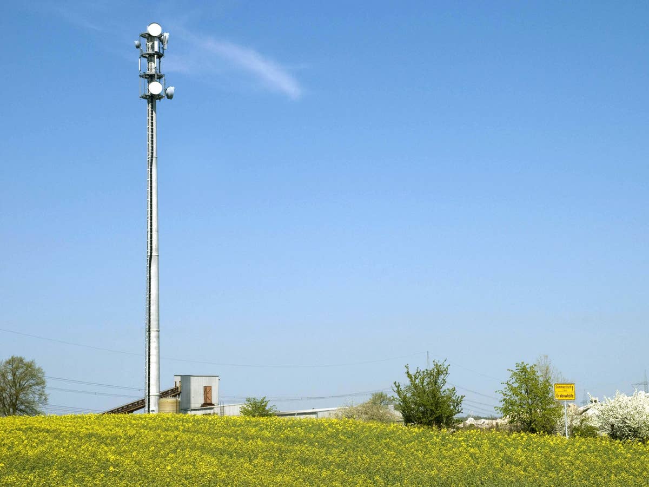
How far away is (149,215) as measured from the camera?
3862 cm

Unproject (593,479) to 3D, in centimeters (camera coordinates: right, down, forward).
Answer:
(681, 596, 1777)

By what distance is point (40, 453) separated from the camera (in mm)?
18312

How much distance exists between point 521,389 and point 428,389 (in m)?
5.01

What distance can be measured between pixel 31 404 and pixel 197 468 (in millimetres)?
51051

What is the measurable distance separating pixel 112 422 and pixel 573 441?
17.0 meters

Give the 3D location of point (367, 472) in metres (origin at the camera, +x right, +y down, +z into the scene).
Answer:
(1.08, 5.76, 17.64)

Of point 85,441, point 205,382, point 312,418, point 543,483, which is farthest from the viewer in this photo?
point 205,382

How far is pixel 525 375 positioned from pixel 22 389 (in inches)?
1772

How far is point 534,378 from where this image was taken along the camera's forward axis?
121 ft

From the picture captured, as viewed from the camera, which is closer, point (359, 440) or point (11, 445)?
point (11, 445)

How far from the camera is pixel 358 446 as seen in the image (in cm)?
2253

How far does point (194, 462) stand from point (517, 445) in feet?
37.8

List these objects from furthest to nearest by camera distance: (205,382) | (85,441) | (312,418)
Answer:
(205,382)
(312,418)
(85,441)

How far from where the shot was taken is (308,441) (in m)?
23.4

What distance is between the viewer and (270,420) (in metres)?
29.3

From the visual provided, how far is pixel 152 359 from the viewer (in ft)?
123

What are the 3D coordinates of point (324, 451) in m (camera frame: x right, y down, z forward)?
(0.01, 6.21, 21.02)

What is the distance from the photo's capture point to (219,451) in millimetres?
20422

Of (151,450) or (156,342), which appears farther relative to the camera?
(156,342)

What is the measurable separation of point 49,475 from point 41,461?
5.81 feet

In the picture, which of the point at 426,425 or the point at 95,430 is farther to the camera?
the point at 426,425

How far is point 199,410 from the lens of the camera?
4772 centimetres
